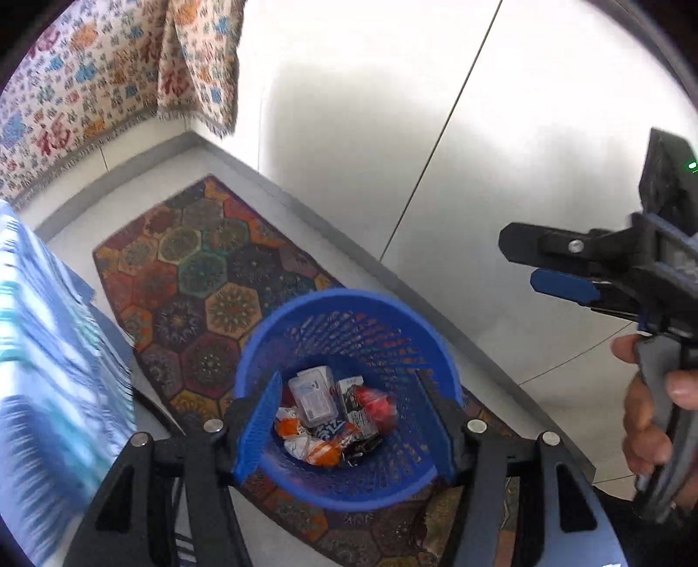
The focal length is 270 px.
- the depth at the red packet at <375, 403> in inches? Reply in plain English.
- It's roughly 16.9 in from the lens.
- From the camera's viewpoint, is the white wall at <393, 109> closer in than the hexagon-patterned rug at <201, 270>?
- yes
- Tell me how far into the scene the blue perforated waste basket at <349, 314> sits, measured from the camera. Use inches. Reply in plain English.
- I'd estimate 14.4 in.
- Pick the farther one: the orange-and-white wrapper at <312, 447> or the surface at <485, 185>. Reply in plain English.
- The orange-and-white wrapper at <312, 447> lies farther out.
